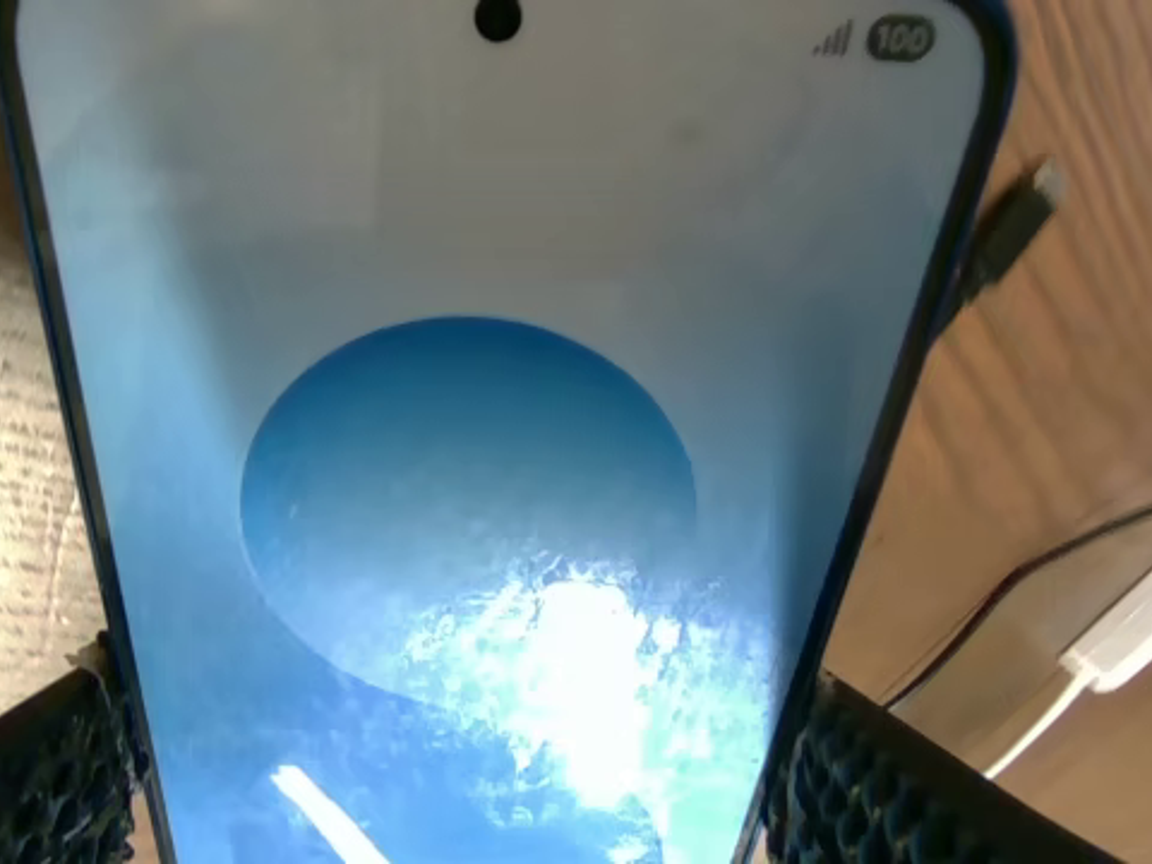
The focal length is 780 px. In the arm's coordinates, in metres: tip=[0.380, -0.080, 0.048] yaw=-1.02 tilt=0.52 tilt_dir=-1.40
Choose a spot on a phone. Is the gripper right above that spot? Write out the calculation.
Phone: pixel (495, 260)
Going straight down, the gripper lands at: (459, 708)
Error right in the image ≈ 0.004 m
Error up in the image ≈ 0.058 m
Image right, in the arm's axes = (cos(yaw), sin(yaw)) = (cos(-1.02), sin(-1.02)) = (0.523, -0.852)
Image up, in the arm's axes = (-sin(yaw), cos(yaw)) = (0.852, 0.523)
Move = error right × image right + error up × image up = 0.004 × (0.523, -0.852) + 0.058 × (0.852, 0.523) = (0.052, 0.027) m
Goal = tip + move = (0.380, -0.080) + (0.052, 0.027) = (0.432, -0.053) m
Distance to move = √(0.052² + 0.027²) = 0.059 m
Lined up (within 0.02 m)? 0.059 ≥ 0.02, so no
